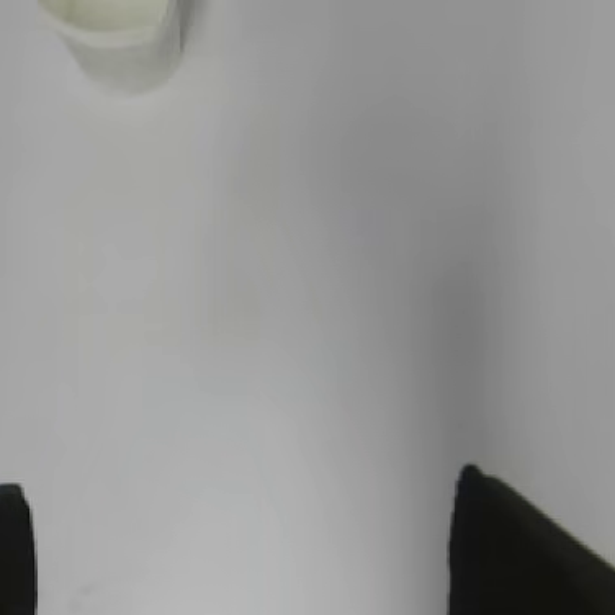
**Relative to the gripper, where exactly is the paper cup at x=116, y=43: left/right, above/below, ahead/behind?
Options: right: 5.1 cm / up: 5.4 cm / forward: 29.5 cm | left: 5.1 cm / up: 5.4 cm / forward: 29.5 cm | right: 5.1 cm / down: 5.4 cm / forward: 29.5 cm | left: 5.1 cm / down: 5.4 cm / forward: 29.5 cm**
left: 5.1 cm / up: 5.4 cm / forward: 29.5 cm

